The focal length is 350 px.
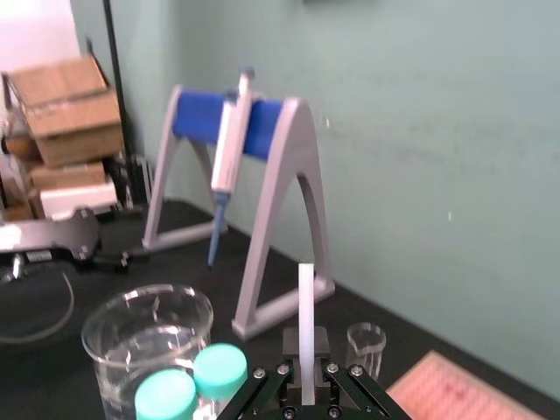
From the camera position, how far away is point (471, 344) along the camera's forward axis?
67.8cm

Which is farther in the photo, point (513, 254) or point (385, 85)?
point (385, 85)

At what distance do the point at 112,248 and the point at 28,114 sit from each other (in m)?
1.249

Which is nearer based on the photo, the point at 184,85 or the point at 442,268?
the point at 442,268

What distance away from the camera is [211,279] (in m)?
0.534

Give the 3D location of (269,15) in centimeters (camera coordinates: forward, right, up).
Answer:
(86.2, -3.4, 50.5)

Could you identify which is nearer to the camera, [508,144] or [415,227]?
[508,144]

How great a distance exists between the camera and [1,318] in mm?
435

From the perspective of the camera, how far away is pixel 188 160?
1455 millimetres

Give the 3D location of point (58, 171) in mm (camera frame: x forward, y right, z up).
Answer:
(1553, -1025, 199)

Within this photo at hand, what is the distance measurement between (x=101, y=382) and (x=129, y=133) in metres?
1.789

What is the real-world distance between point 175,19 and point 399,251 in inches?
42.89

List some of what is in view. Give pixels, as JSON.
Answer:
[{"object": "rod", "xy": [306, 316]}]

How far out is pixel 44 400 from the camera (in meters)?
0.329

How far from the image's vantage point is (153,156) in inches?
64.61

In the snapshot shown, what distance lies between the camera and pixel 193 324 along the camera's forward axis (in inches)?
11.90

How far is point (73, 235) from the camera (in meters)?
0.381
